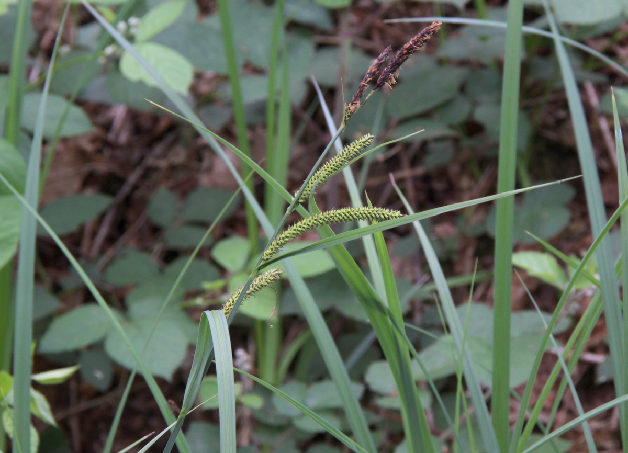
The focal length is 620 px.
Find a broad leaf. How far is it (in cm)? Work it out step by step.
Location: (76, 329)
Opposite edges: (38, 346), (106, 315)
Size in pixels = √((106 − 38)² + (346 − 315)²) = 75 px
True size ≈ 3.4 cm
Depth = focal length × true size / size in pixels = 620 × 3.4 / 75 = 28.1 cm
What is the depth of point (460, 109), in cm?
35.3
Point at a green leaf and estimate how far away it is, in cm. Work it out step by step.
Location: (539, 214)
Opposite edges: (491, 235), (574, 194)
Size in pixels = √((574 − 491)² + (235 − 194)²) = 93 px
True size ≈ 4.9 cm
Depth = focal length × true size / size in pixels = 620 × 4.9 / 93 = 32.7 cm
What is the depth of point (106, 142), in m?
0.456
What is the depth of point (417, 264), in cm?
36.7
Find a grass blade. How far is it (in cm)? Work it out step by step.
Location: (29, 262)
Opposite edges: (19, 450), (29, 2)
Size in pixels = √((29 − 19)² + (450 − 2)²) = 448 px
True size ≈ 12.3 cm
Depth = focal length × true size / size in pixels = 620 × 12.3 / 448 = 17.0 cm
